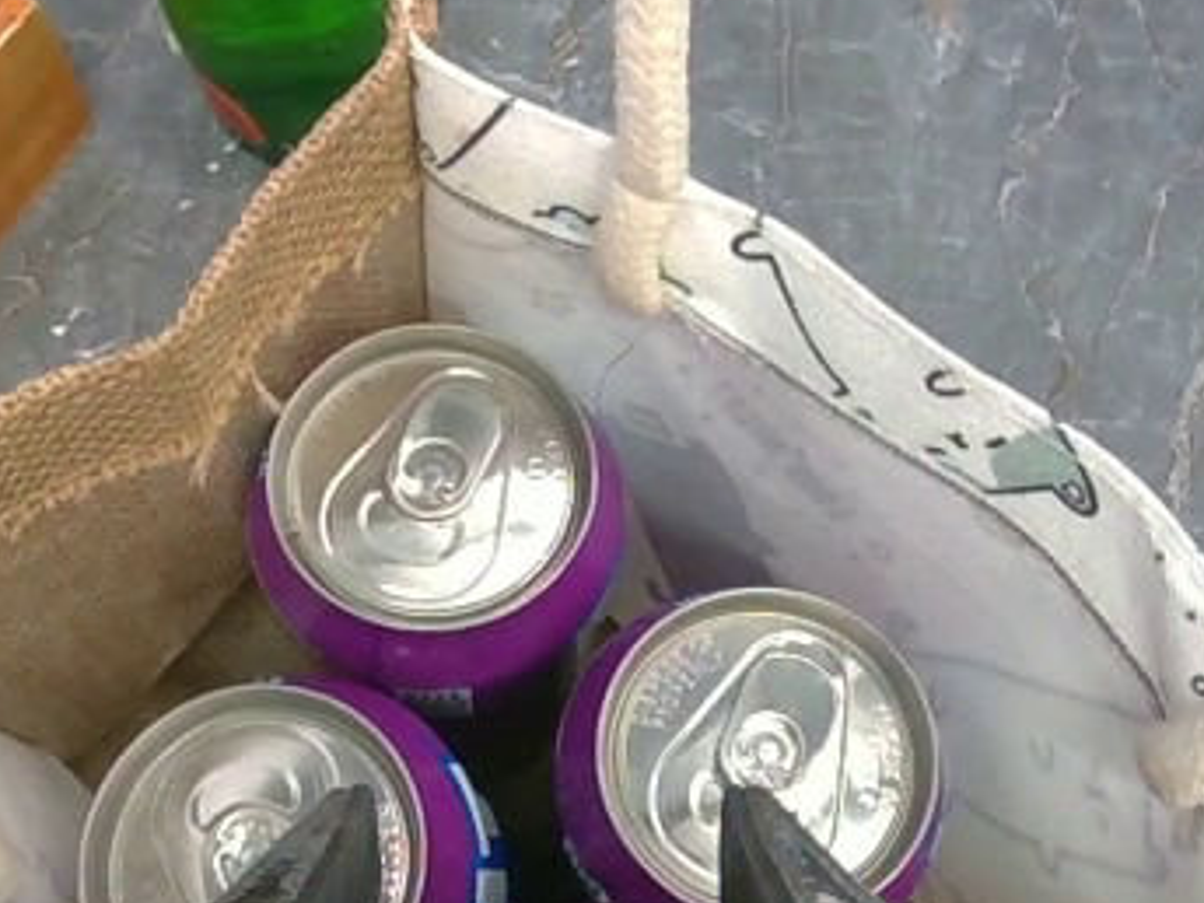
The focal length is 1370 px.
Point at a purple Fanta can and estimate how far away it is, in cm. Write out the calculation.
Pixel: (764, 687)
Endpoints: (562, 811), (932, 718)
Span in pixels = sqrt((932 - 562)**2 + (811 - 718)**2) = 382 px
True span ~ 6.1 cm
Distance = focal length * true span / span in pixels = 1370 * 6.1 / 382 = 21.9 cm
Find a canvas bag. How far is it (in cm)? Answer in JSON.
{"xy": [1160, 855], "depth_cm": 20.7}
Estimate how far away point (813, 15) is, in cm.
38.5
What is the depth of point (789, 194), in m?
0.370
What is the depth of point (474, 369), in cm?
23.0
